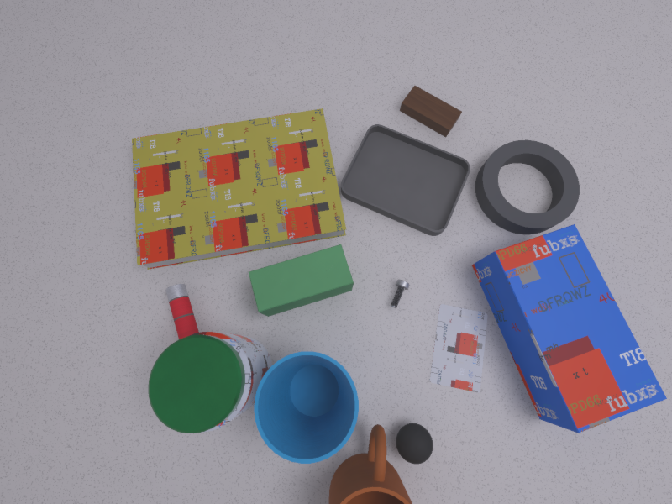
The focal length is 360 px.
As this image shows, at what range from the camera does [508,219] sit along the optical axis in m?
0.412

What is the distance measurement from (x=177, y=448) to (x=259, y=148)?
34.1 cm

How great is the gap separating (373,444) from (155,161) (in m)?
0.394

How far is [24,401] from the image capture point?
1.273 feet

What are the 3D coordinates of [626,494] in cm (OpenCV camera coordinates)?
(29.1, 24.3, 36.4)

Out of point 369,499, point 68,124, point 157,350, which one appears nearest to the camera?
point 369,499

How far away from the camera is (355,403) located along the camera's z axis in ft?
0.941

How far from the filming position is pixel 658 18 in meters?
0.511

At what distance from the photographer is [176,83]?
48.7 cm

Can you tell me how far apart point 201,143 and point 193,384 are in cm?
28.9

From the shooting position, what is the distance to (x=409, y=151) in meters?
0.457

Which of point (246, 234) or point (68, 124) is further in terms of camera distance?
point (68, 124)

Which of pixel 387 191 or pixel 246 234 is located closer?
pixel 246 234

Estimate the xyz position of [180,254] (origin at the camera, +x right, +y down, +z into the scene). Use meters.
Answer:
(-0.173, 0.002, 0.404)

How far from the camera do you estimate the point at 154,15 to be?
516mm

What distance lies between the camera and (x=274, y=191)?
42.2 centimetres

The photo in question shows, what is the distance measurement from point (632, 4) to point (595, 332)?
0.496 metres

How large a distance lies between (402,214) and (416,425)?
0.229m

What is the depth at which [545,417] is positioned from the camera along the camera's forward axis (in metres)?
0.367

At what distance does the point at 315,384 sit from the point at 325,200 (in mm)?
203

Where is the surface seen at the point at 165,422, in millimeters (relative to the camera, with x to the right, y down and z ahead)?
(-124, 124, 266)

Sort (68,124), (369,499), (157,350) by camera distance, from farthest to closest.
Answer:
1. (68,124)
2. (157,350)
3. (369,499)

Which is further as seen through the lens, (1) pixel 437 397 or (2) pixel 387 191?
(2) pixel 387 191
